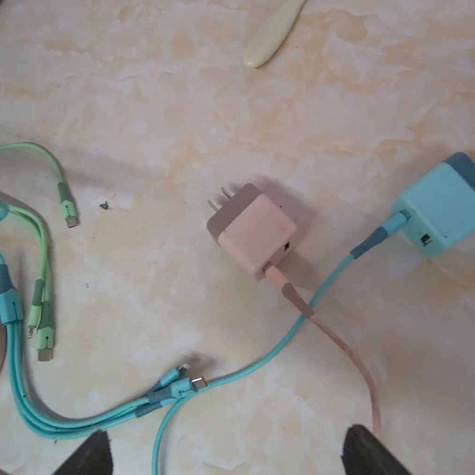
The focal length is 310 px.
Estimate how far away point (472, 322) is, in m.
0.187
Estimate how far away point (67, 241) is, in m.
0.244
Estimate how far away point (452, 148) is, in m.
0.213
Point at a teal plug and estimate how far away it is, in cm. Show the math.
Pixel: (456, 199)
Edges: (426, 175), (470, 233)
Size in pixels = sqrt((470 - 426)**2 + (233 - 175)**2) = 73 px
Real size ~ 3.9 cm
Distance = focal length * real size / size in pixels = 310 * 3.9 / 73 = 16.6 cm
